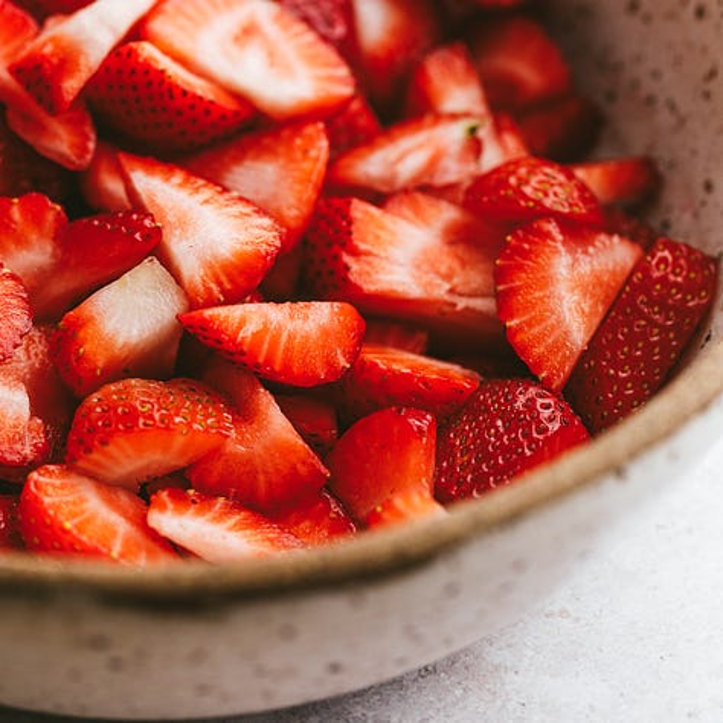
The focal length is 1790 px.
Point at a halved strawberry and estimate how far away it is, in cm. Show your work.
Pixel: (398, 270)
Edge pixels: (310, 229), (501, 327)
Size in pixels = √((501 − 310)² + (327 − 229)²) = 215 px
True size ≈ 3.6 cm
Distance from the camera = focal length × true size ÷ size in pixels = 1790 × 3.6 ÷ 215 = 30.0 cm
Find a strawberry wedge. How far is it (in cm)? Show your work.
Pixel: (282, 337)
Edge pixels: (183, 325), (360, 345)
Size in pixels = √((360 − 183)² + (345 − 325)²) = 178 px
True size ≈ 2.8 cm
Distance from the camera = focal length × true size ÷ size in pixels = 1790 × 2.8 ÷ 178 = 28.2 cm
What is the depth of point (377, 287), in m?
0.298
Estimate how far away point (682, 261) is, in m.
0.300
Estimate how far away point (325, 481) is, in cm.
28.2
